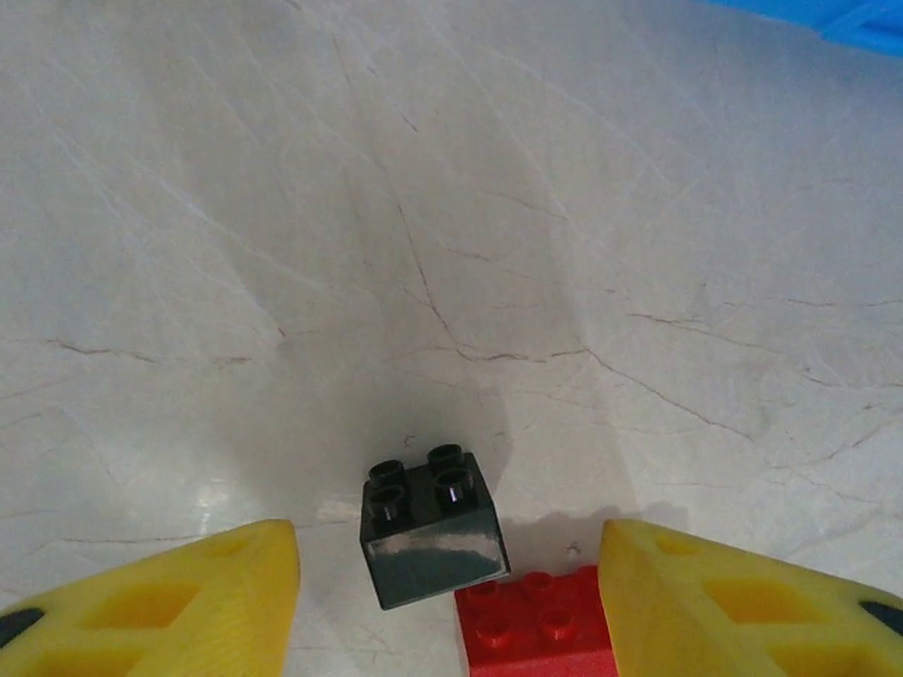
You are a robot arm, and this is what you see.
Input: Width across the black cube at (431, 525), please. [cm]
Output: 3.2
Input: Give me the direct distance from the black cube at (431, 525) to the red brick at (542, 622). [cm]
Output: 4.3
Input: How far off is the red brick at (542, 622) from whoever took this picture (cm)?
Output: 14.1
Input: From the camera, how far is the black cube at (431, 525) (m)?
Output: 0.127
